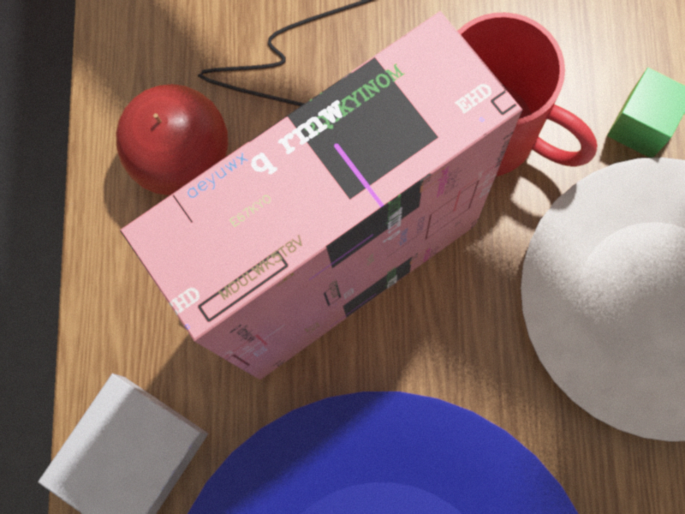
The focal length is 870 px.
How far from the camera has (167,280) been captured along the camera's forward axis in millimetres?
376

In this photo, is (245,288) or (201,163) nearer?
(245,288)

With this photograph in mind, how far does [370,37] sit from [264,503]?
1.073ft

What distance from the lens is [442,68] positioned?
392mm

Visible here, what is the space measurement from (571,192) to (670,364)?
0.127 meters

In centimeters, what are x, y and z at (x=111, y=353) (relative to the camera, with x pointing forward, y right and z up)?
(57.7, -15.4, -6.4)

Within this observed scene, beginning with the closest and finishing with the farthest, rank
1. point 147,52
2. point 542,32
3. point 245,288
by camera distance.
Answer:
point 245,288 < point 542,32 < point 147,52

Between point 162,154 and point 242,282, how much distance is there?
0.637 feet

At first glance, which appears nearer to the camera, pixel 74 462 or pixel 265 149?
pixel 265 149

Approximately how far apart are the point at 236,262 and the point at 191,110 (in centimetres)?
20.0

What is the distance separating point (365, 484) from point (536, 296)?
0.161 m

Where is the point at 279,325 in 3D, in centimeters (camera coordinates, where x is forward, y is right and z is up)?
(45.5, -3.3, -3.6)

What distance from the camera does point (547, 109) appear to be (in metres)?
0.499

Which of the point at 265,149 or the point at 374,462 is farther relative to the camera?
the point at 374,462

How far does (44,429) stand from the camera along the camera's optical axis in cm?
138.2

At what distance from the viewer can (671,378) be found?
0.553 m

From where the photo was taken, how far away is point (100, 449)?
536mm

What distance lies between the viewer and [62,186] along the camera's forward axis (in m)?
1.471

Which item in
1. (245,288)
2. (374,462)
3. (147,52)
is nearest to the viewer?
(245,288)

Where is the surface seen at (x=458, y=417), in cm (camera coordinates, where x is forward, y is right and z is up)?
(53.8, 7.2, -10.0)

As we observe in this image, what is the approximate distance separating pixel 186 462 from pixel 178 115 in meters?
0.218

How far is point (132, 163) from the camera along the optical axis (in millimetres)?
549

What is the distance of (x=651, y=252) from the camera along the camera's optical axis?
1.874ft
